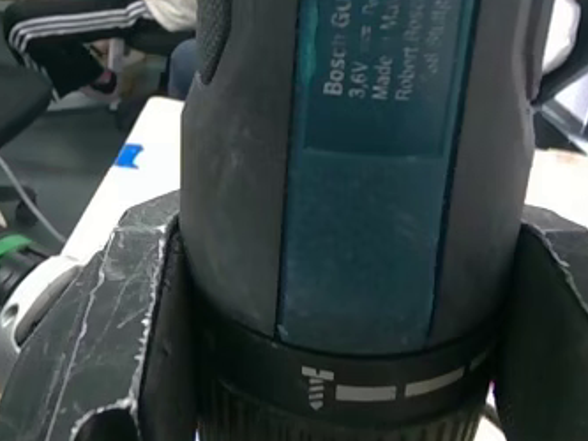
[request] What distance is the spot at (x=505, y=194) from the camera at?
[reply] About 6.9 cm.
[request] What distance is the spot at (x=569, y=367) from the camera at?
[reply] About 6.8 cm.
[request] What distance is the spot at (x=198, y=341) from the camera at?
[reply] About 8.1 cm.
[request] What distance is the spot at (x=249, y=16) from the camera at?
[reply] About 6.0 cm.
